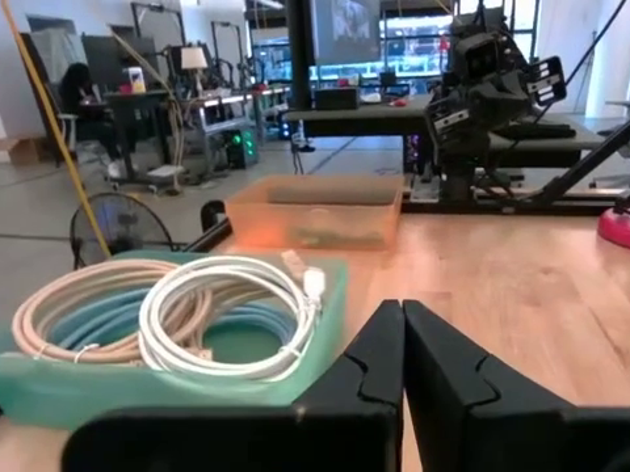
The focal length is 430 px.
how much farther is the point at (378, 126) compared to the point at (235, 331)
(in feet)
approximately 2.1 ft
The point at (160, 76) and the point at (272, 143): which of them is farther from the lens?
the point at (272, 143)
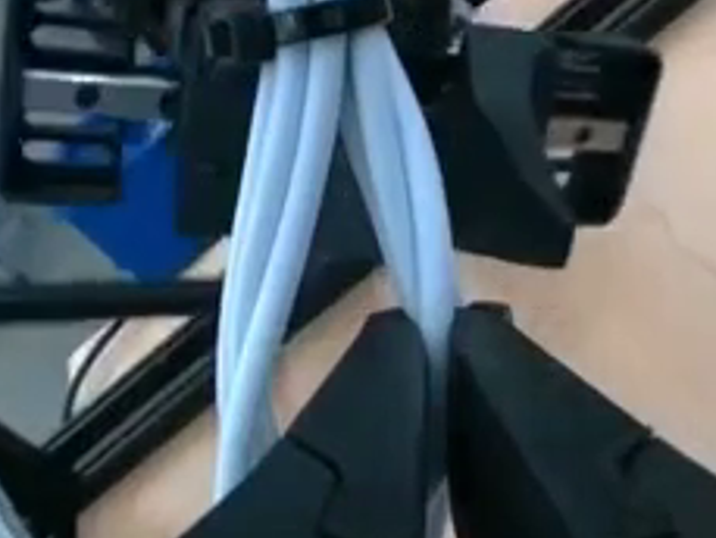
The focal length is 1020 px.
how much farther is the point at (145, 367) compared to the point at (214, 161)
(in feet)
approximately 1.6 ft
The point at (270, 176) and the point at (195, 123): which of them is farther from the lens?
the point at (195, 123)
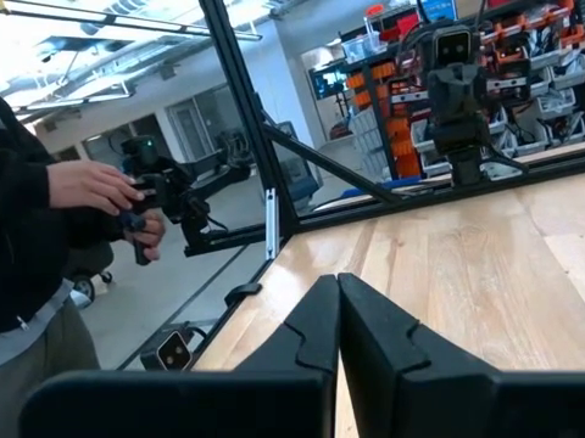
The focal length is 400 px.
how much farther is the point at (49, 112) compared to the point at (468, 95)
(in feet)
approximately 14.9 ft
The point at (339, 420) and the point at (371, 240): which of them is farther from the lens?
the point at (371, 240)
